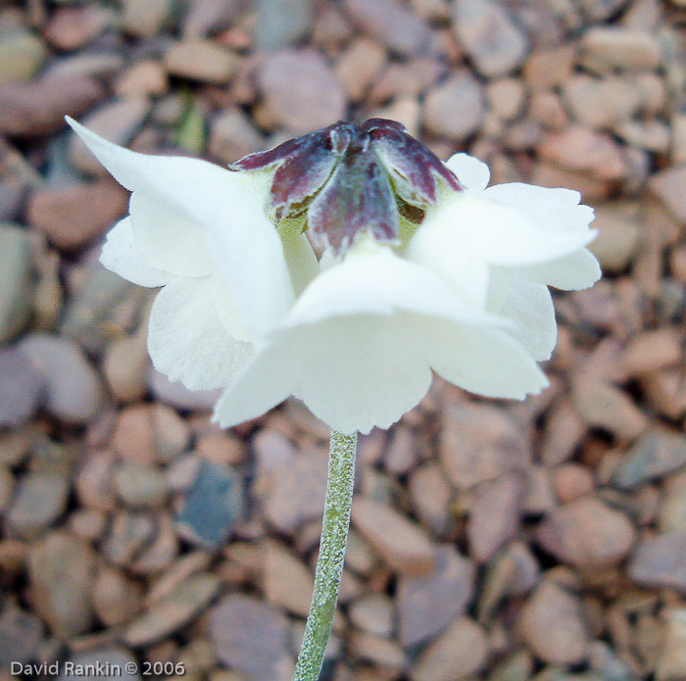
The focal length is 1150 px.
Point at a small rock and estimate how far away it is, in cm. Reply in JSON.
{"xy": [434, 597], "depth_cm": 19.7}
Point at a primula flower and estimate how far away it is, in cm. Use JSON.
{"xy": [362, 283], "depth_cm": 9.1}
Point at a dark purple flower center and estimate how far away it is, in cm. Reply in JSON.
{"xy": [353, 179], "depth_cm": 9.9}
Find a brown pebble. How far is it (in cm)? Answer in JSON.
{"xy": [587, 533], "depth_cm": 20.6}
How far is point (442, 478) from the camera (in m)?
0.211
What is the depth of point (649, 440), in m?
0.218
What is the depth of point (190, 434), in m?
0.211
